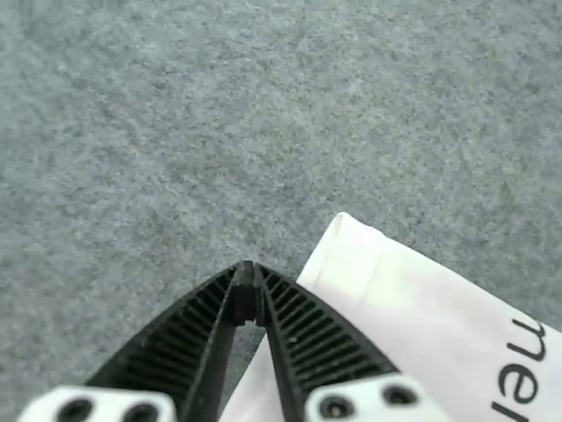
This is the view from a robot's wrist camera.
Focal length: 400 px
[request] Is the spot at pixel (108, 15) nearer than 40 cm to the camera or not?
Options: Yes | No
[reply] Yes
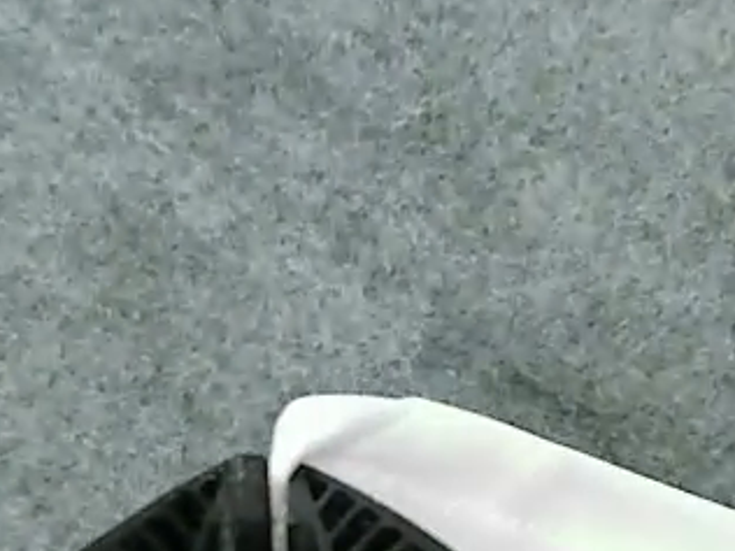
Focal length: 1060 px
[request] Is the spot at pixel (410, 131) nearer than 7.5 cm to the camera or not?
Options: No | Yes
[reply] No
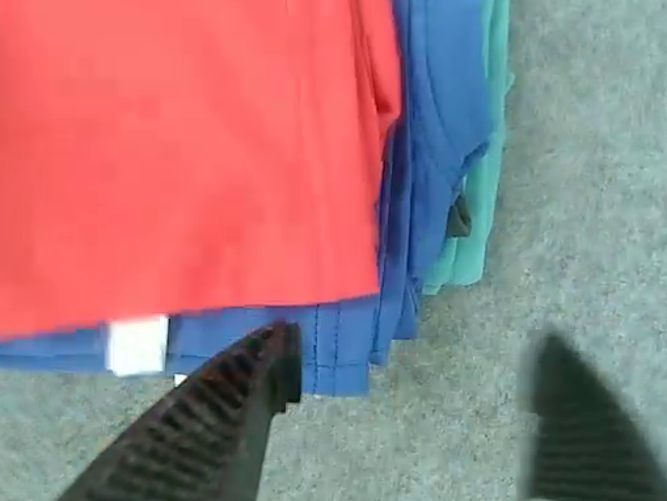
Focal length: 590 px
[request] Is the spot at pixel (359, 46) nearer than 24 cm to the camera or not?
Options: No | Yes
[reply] Yes
